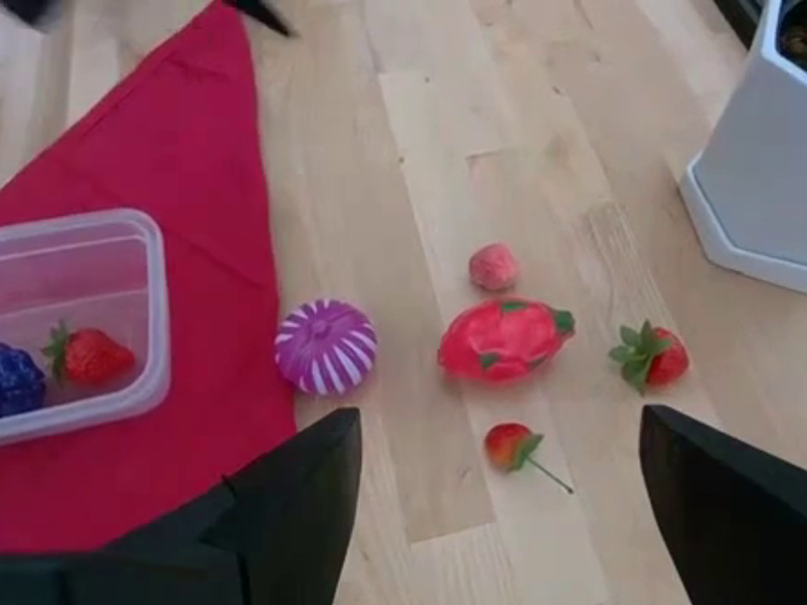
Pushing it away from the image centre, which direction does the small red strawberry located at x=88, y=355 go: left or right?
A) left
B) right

A

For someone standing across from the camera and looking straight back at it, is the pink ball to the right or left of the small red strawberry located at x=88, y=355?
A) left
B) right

A

